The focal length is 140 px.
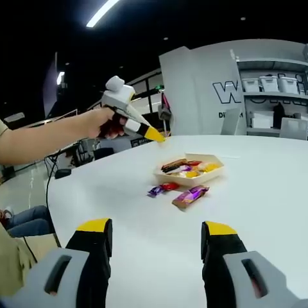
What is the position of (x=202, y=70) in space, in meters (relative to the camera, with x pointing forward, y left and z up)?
(2.288, -0.993, 1.737)

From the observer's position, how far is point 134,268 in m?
0.126

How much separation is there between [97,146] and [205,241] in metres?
3.322

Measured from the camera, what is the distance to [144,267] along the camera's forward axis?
0.415 ft

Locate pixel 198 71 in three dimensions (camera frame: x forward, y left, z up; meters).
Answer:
(2.331, -0.920, 1.734)

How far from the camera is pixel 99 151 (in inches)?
105.89

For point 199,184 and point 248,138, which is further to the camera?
point 248,138

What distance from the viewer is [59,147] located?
26.9cm

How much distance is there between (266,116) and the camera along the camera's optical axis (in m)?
1.546

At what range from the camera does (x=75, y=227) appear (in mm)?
211

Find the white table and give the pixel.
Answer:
(275, 193)

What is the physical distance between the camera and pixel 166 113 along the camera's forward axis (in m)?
2.730

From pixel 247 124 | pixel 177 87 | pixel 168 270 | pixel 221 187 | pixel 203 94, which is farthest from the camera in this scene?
pixel 177 87

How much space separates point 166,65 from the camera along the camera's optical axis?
2615 mm

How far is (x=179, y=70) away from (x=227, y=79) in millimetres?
1048

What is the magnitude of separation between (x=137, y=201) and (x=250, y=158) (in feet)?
1.474

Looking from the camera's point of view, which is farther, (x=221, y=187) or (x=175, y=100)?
(x=175, y=100)

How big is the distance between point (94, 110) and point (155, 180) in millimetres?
257
